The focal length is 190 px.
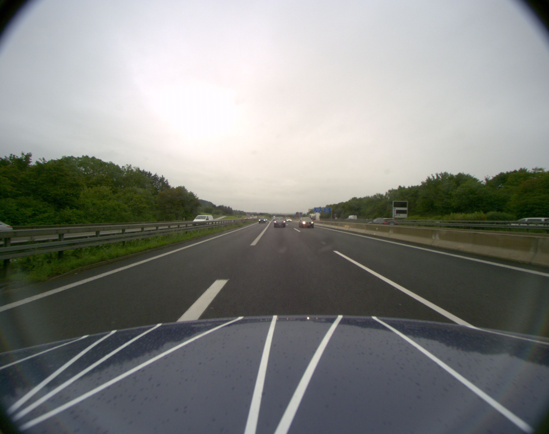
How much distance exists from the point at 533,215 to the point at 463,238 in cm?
4532

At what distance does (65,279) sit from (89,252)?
2.29 meters

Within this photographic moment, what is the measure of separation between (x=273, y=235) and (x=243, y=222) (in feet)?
83.7

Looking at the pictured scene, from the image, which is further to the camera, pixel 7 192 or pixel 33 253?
pixel 7 192

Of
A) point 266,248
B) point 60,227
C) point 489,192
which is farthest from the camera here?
point 489,192

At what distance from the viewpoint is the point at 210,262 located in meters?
7.40

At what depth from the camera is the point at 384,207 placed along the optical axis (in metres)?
79.7

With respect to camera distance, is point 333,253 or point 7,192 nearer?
point 333,253

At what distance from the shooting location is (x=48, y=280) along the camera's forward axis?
5526 mm

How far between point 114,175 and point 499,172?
102895 mm

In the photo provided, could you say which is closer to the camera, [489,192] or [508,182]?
[489,192]

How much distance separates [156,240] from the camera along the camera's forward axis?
11.0m

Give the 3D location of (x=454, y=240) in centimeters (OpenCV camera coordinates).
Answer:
(760, 90, 821)

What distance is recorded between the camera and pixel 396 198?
70.5 m

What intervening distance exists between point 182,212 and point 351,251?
159ft

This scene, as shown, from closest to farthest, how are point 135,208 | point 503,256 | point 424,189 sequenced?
point 503,256
point 135,208
point 424,189

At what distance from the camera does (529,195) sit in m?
35.8

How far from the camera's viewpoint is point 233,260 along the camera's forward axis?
7.65m

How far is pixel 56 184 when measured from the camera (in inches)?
943

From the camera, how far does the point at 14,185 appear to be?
2119cm

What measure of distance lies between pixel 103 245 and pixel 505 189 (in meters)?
65.8

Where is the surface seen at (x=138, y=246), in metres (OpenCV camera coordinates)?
(-6.69, 1.31, 9.40)

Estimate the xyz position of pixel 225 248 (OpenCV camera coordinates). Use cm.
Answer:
(-276, 164, 1061)
